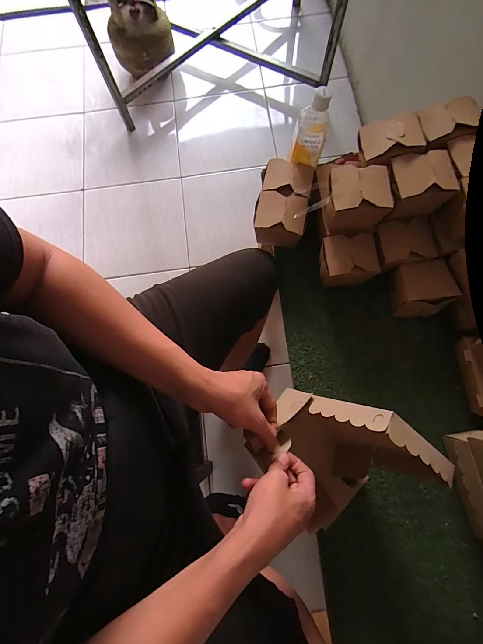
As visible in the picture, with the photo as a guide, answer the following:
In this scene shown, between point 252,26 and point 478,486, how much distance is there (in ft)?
6.74

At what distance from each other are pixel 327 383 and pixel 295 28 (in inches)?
74.44

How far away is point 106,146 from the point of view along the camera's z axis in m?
1.39

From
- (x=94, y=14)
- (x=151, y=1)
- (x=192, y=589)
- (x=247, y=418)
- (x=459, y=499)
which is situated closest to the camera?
(x=192, y=589)

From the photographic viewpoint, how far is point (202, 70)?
1.48 metres

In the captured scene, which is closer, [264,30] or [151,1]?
[151,1]

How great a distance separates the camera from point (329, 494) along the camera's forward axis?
0.52m

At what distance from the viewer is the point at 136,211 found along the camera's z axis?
4.113ft

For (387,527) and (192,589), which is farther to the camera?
(387,527)

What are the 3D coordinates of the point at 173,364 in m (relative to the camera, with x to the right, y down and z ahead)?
(-0.082, 0.051, 0.362)

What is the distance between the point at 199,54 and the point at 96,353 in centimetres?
158.0

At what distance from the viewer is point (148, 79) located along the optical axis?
3.902 feet

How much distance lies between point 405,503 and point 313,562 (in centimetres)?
49.6

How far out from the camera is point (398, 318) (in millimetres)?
621

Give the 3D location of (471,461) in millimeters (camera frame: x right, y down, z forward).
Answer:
(376, 227, 491)

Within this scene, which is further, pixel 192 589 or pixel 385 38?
pixel 385 38

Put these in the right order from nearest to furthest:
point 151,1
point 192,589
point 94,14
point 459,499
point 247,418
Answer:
1. point 192,589
2. point 247,418
3. point 459,499
4. point 151,1
5. point 94,14

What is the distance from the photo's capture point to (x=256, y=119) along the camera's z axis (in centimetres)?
148.4

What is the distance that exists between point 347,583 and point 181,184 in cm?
134.7

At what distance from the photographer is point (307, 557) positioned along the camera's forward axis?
2.890 feet

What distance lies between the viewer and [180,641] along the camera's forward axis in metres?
0.27

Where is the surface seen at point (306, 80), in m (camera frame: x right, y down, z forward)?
(0.290, -1.077, 1.341)

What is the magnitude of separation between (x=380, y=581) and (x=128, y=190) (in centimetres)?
144.3
